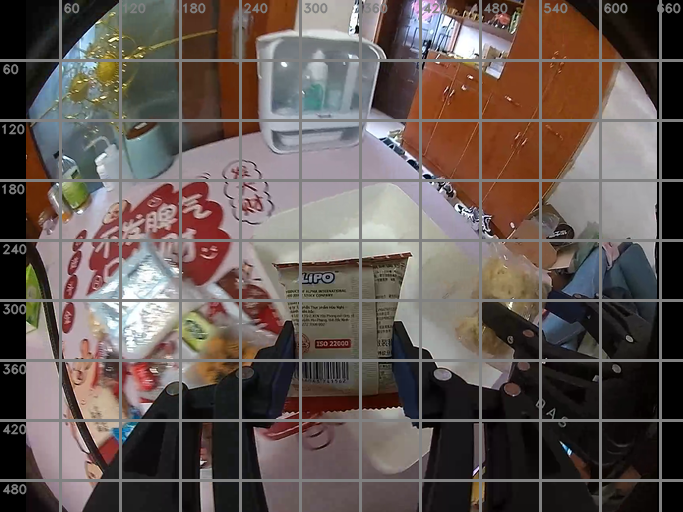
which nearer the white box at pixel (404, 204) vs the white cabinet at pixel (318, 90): white box
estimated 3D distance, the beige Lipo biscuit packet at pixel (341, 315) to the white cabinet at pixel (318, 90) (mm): 528
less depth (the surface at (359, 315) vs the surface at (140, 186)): surface at (359, 315)
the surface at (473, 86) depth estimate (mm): 1170
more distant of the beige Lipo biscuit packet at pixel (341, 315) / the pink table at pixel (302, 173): pink table
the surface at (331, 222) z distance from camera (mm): 359
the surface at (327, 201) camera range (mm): 319
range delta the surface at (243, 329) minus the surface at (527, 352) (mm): 179
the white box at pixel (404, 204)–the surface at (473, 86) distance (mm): 1677
